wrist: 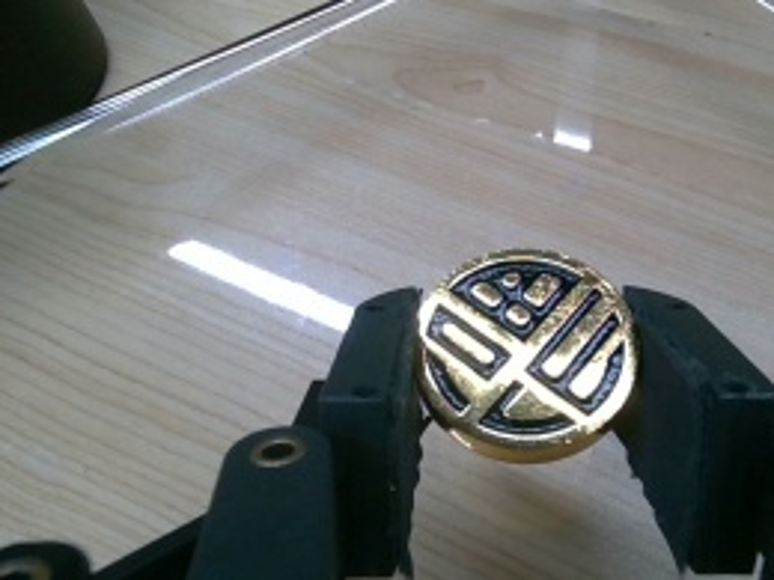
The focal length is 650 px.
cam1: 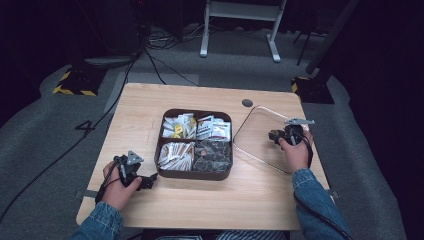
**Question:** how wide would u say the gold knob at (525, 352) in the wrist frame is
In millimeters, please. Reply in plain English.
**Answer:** About 29 millimetres, judging by the image.

